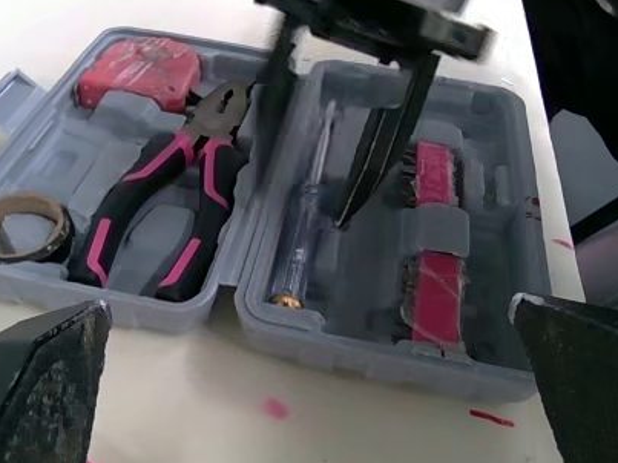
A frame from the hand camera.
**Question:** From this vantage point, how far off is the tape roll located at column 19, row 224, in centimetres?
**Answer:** 24.0 centimetres

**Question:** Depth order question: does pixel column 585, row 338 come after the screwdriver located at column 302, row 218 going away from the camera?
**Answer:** no

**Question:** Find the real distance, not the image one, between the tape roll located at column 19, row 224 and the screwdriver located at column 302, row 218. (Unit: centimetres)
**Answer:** 11.9 centimetres

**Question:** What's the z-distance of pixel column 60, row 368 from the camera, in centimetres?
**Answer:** 7.7 centimetres

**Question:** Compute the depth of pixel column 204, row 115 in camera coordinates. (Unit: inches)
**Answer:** 11.7 inches

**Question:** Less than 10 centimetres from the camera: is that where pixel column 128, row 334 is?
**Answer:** no

